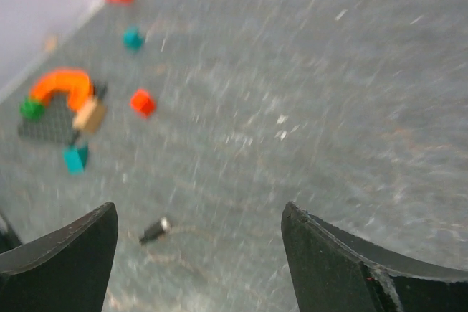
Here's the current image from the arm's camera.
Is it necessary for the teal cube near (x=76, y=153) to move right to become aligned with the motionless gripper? yes
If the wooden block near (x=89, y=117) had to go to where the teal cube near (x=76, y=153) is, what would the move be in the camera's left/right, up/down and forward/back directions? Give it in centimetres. 1.0 centimetres to the left, then 5.7 centimetres down, then 2.5 centimetres back
